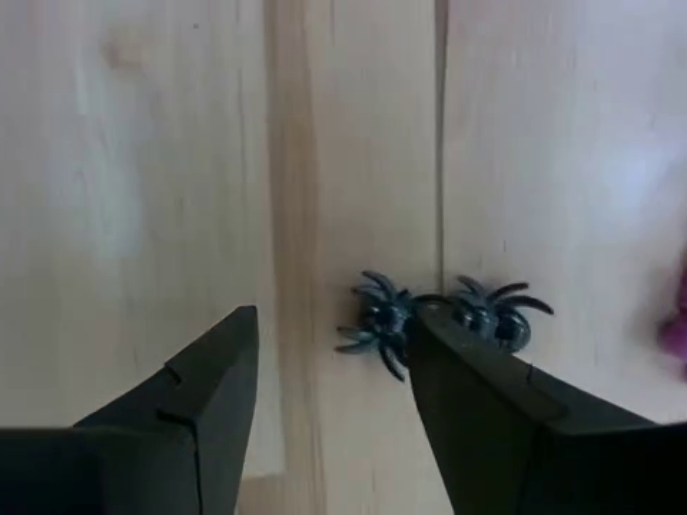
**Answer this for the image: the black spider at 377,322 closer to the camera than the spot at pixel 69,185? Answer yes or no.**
no

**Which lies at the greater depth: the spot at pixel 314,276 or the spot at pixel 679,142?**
the spot at pixel 679,142

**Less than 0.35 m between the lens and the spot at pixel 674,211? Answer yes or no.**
yes

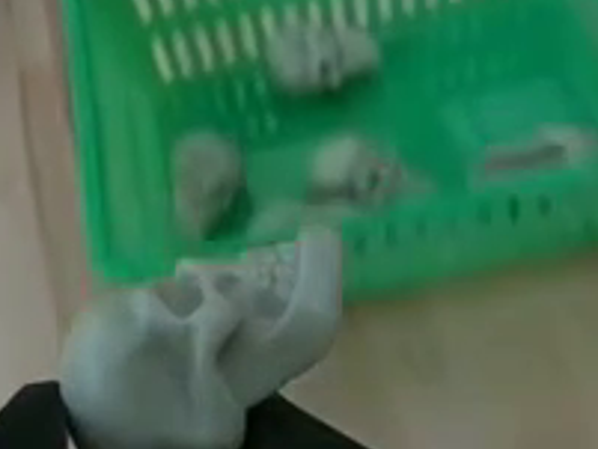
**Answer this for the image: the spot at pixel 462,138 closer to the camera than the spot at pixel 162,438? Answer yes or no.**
no

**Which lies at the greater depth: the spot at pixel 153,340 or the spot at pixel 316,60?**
the spot at pixel 316,60

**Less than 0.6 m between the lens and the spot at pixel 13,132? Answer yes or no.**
yes

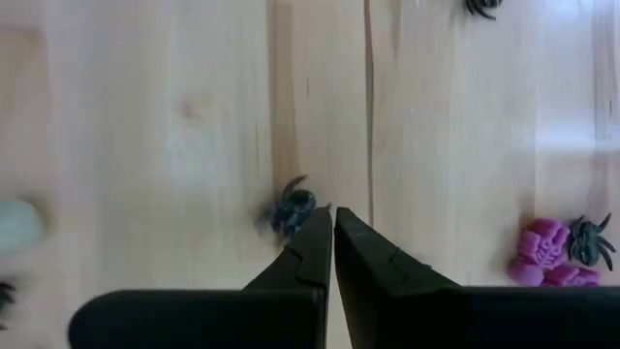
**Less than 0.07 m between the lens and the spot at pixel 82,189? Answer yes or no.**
no

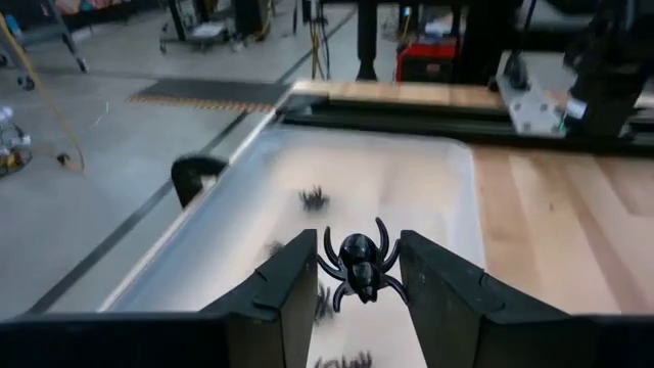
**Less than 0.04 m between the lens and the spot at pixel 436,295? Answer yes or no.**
no

